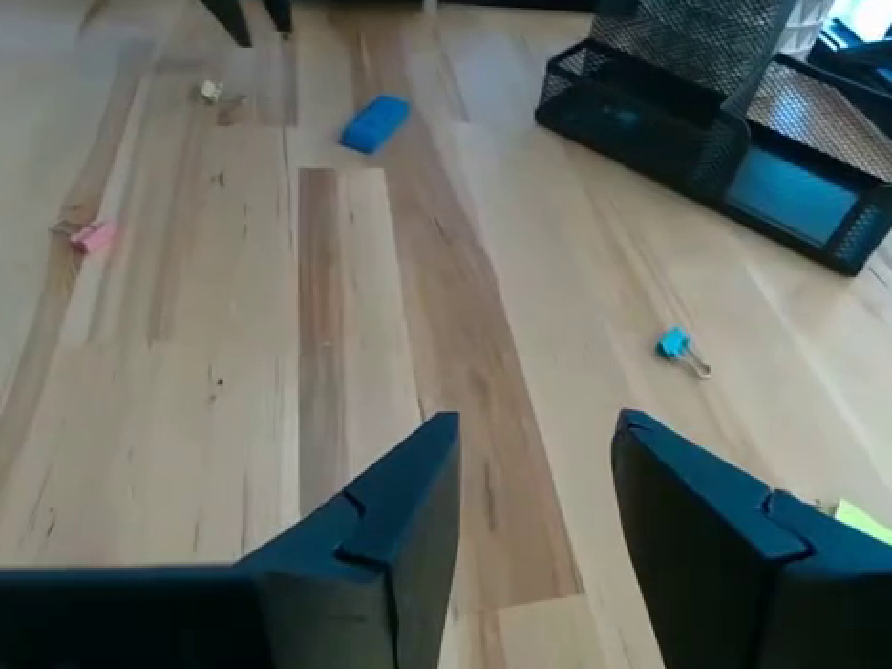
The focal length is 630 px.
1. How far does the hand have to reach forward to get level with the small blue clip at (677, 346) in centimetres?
15.5 cm.
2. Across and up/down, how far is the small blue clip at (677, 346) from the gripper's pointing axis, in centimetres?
Right by 7.1 cm / down by 4.5 cm.
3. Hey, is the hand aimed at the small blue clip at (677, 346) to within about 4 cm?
No.
